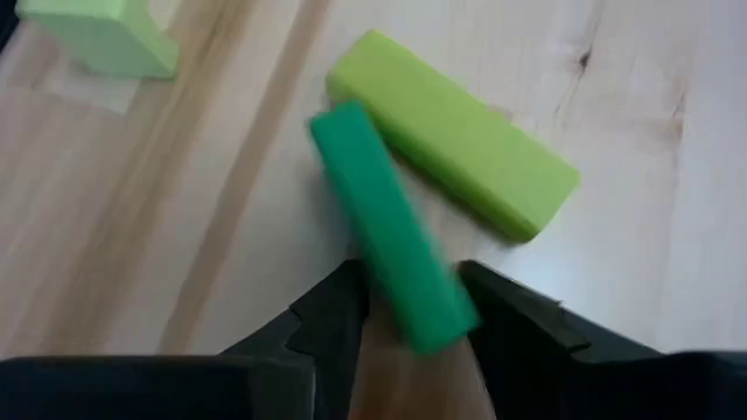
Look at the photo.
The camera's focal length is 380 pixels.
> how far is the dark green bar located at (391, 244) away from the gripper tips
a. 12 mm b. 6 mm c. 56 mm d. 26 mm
d
